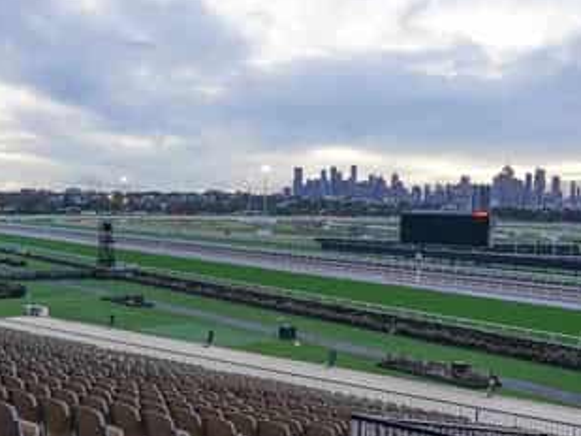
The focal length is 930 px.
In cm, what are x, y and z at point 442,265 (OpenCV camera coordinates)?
(1073, 341, 6665)

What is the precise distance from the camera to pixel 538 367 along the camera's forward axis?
35.7 m

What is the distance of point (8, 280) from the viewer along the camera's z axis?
62308mm

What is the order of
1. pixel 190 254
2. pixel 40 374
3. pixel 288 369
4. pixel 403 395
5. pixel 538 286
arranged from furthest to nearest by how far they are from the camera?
1. pixel 190 254
2. pixel 538 286
3. pixel 288 369
4. pixel 403 395
5. pixel 40 374

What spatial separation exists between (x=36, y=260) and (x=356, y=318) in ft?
135

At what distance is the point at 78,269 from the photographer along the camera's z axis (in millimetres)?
69870

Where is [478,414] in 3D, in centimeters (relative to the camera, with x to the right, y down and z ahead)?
(470, 493, 2363)

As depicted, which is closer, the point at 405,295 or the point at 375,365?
the point at 375,365

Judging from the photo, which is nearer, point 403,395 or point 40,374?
point 40,374

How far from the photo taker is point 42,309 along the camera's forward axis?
4656cm

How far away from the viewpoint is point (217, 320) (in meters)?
47.0

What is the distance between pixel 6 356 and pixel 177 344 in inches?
830

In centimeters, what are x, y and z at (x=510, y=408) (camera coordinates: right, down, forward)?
(617, 538, 2657)

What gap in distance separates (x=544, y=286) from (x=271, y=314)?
48.3ft

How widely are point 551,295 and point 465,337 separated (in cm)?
1097

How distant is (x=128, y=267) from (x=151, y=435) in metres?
59.2

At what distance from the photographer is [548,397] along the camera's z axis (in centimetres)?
2983

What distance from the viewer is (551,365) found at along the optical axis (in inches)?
1415

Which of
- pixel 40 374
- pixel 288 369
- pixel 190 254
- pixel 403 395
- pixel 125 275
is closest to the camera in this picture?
pixel 40 374

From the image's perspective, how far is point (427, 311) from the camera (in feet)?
153

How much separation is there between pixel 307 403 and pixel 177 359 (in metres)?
14.8

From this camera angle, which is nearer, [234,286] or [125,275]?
[234,286]

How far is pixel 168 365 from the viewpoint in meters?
24.9
